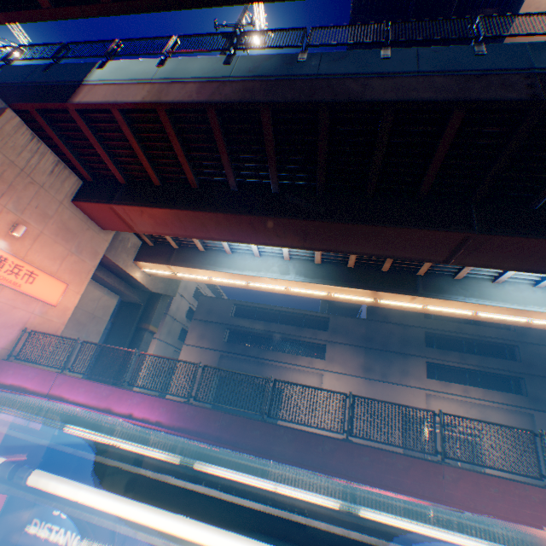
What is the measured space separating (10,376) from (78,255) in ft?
18.1

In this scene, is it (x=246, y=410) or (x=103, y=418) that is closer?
(x=103, y=418)

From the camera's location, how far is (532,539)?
10.9ft

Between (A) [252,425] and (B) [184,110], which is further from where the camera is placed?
(B) [184,110]

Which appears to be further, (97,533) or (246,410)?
(246,410)

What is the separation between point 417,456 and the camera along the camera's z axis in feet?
23.4

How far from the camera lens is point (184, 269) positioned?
16.6 metres

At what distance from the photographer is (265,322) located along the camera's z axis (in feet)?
101

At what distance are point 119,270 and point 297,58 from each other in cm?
1463

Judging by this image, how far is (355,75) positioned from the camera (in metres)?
7.99

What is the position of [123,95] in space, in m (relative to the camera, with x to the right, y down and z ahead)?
(-5.03, -5.98, 9.17)

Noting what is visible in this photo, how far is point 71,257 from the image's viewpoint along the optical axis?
12523mm

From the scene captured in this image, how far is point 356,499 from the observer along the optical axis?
12.5 feet

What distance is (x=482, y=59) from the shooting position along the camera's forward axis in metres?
7.54

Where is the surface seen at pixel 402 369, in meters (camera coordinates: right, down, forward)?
(12.71, 9.52, 26.84)

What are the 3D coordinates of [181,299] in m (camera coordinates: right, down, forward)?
(-11.78, 3.34, 35.06)

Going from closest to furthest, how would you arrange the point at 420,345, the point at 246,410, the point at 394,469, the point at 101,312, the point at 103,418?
the point at 103,418 → the point at 394,469 → the point at 246,410 → the point at 101,312 → the point at 420,345

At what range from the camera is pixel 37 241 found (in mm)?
11023

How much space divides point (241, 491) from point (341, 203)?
9829mm

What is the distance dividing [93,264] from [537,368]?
36.9m

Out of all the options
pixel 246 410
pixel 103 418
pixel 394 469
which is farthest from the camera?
pixel 246 410

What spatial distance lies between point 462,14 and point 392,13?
402 centimetres

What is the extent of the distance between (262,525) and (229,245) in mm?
14870
